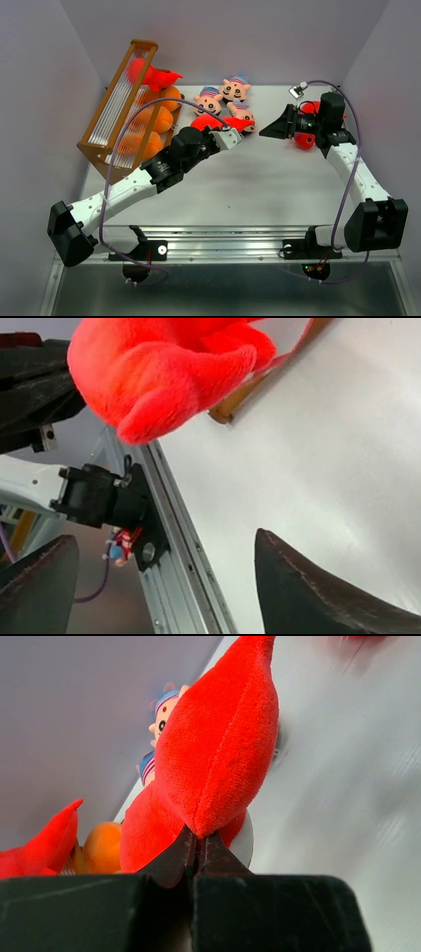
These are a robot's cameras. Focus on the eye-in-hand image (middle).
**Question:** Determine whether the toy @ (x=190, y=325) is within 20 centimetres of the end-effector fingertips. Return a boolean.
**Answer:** True

